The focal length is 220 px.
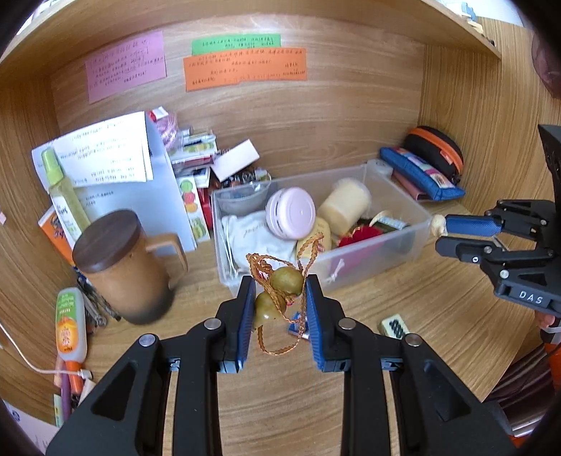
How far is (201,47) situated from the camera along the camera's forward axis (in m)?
0.24

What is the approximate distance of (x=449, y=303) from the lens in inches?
8.45

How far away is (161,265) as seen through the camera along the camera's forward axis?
22.7 cm

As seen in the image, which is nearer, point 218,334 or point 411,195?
point 218,334

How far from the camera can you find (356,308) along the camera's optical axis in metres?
0.23

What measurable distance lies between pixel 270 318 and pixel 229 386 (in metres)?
0.12

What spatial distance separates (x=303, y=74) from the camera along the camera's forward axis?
32.2 centimetres

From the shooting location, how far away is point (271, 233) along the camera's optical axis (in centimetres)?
27.1

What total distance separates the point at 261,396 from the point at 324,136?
17.15 inches

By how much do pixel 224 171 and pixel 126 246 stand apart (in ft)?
0.64

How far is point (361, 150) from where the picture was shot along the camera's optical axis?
1.493ft

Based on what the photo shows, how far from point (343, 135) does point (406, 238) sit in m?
0.28

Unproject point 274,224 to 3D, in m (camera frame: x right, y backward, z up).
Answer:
(-0.007, -0.255, 0.004)

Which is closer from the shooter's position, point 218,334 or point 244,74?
point 218,334

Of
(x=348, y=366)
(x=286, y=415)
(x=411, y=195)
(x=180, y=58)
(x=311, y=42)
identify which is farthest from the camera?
(x=411, y=195)

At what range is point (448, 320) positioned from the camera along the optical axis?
0.20m

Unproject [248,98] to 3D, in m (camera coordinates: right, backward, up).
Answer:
(-0.055, -0.325, 0.219)

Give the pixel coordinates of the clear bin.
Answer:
(377, 256)
